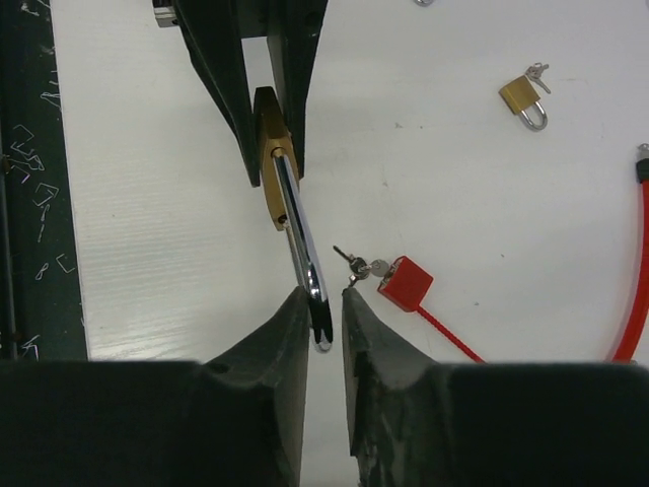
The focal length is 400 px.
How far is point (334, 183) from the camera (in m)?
0.329
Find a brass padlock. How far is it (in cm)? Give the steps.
Location: (519, 93)
Endpoints: (511, 81), (542, 128)
Span in pixels = sqrt((542 - 511)^2 + (128 - 81)^2) = 56 px
True span ≈ 5.9 cm
Distance = focal length * true span / span in pixels = 400 * 5.9 / 56 = 42.1 cm
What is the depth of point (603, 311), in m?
0.378
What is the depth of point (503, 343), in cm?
33.7
